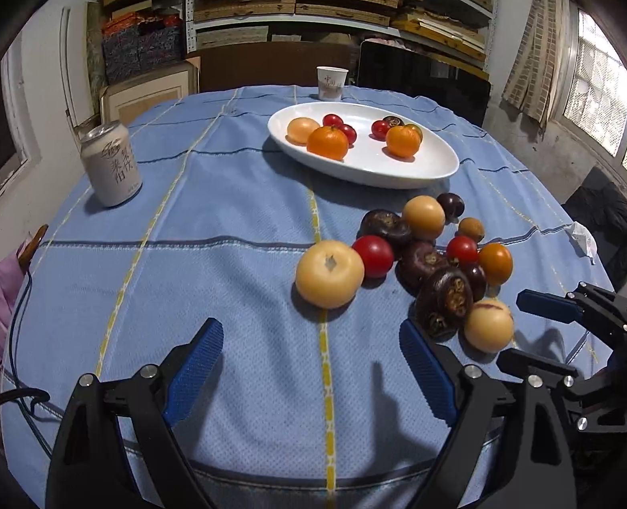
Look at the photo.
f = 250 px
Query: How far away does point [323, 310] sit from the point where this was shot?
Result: 16 centimetres
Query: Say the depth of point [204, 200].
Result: 22 centimetres
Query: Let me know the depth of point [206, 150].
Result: 29 centimetres
